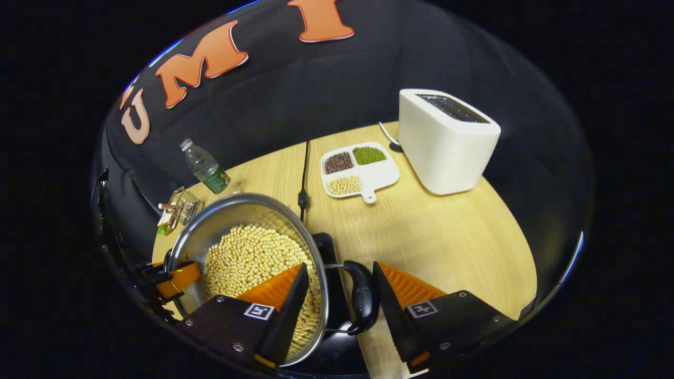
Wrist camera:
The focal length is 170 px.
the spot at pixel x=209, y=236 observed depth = 0.20 m.
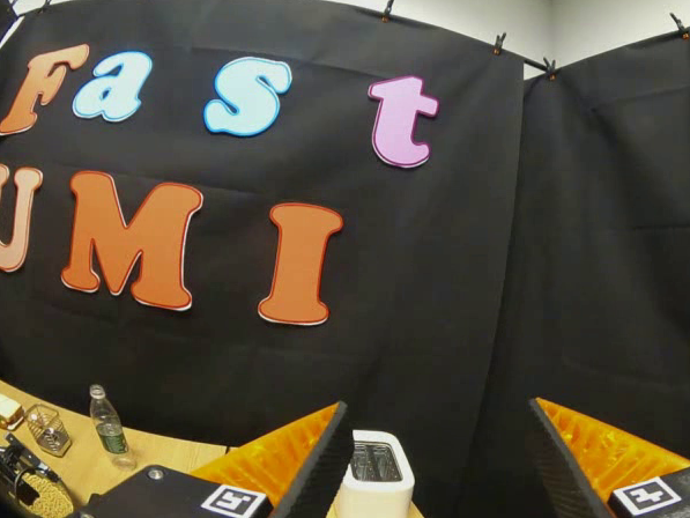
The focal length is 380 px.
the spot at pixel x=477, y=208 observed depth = 0.80 m.
